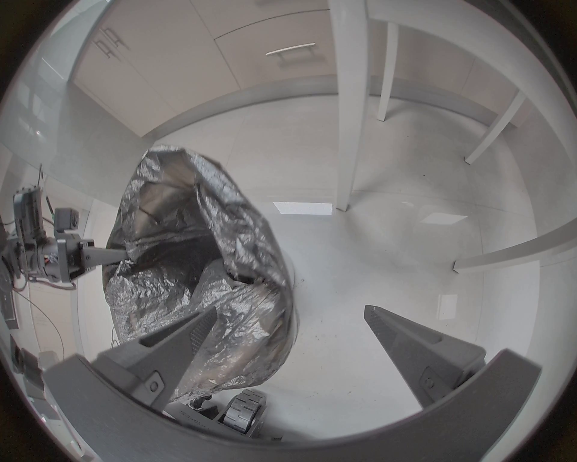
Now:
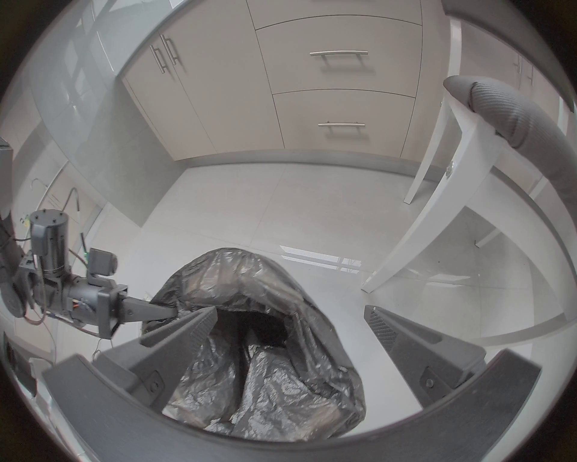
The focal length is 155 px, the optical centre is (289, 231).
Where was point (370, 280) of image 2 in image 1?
[337, 190]
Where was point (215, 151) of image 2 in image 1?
[175, 113]
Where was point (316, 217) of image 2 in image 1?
[281, 147]
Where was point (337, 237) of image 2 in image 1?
[305, 161]
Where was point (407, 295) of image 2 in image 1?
[389, 211]
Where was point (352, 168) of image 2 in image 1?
[317, 96]
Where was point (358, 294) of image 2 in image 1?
[333, 215]
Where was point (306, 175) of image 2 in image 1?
[269, 111]
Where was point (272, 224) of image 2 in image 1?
[237, 165]
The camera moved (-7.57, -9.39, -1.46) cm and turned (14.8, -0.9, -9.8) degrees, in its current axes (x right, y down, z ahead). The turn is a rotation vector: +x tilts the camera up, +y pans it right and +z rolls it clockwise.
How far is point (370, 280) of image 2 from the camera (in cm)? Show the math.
Match in image 1: (337, 190)
Lens distortion: too large to triangulate
Estimated depth ≈ 31.4 cm
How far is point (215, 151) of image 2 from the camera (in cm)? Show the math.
Match in image 1: (175, 113)
Lens distortion: too large to triangulate
Estimated depth ≈ 69.9 cm
